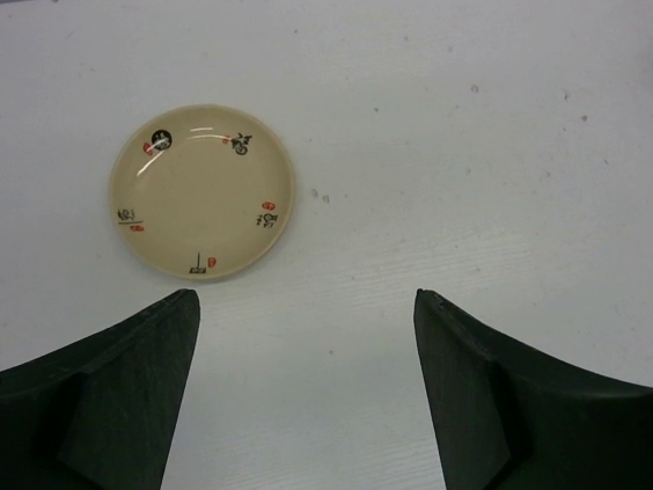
* **point 602,270 ↔ point 241,176 distance (inches):** 12.9
* **depth at the counter at pixel 505,140 (inches):** 16.4
* **depth reading for point 269,324 (inches):** 14.7
* **point 241,176 camera depth (inches):** 15.3
* **point 249,485 z-depth (inches):** 13.8
* **farther target (point 88,422, point 477,52):** point 477,52
* **distance camera to point 602,270 (inches):** 15.7
* **point 255,487 depth value (inches):** 13.8
